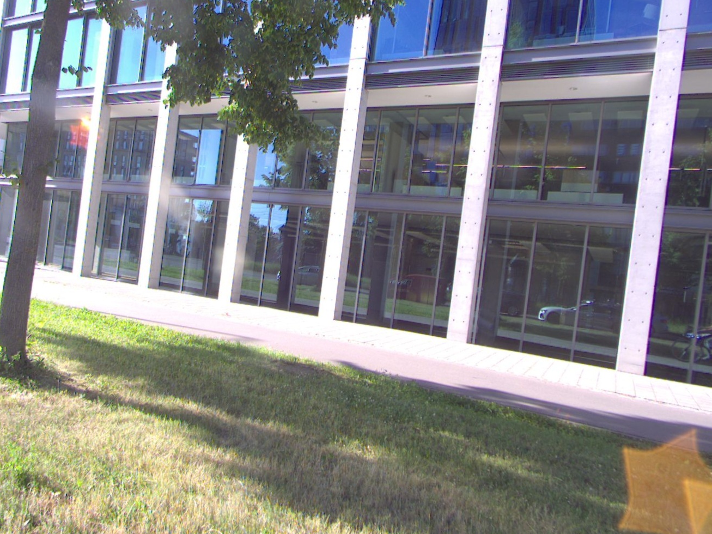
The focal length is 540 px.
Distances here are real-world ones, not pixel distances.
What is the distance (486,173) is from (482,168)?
174mm

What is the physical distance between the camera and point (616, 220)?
14.4 meters

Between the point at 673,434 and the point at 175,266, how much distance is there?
34.6 metres

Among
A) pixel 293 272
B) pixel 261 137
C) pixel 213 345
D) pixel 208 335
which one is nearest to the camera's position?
pixel 261 137

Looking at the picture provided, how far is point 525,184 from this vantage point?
25508 mm

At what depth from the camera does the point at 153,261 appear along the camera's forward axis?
18.6 m

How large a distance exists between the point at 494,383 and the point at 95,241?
56.3ft

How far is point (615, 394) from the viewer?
985 cm

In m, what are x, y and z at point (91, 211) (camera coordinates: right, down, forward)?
(-10.46, -2.13, 20.22)

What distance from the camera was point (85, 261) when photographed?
20206mm

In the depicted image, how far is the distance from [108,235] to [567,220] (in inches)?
705

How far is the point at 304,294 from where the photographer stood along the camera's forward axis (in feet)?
97.4

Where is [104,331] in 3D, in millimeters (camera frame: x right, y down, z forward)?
(-4159, 1026, 8487)

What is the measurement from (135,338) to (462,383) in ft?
17.5

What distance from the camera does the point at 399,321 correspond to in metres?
18.7

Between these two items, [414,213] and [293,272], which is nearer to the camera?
[414,213]

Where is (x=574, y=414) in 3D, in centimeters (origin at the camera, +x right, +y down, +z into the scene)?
(298, 195, 782)

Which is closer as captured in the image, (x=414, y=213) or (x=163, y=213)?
(x=414, y=213)

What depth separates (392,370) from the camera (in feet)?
29.9

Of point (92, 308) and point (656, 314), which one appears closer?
point (92, 308)

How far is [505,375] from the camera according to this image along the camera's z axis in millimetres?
10191

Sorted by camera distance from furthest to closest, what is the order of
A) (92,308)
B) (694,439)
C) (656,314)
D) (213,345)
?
(656,314)
(92,308)
(213,345)
(694,439)

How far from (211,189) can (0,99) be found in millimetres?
12426
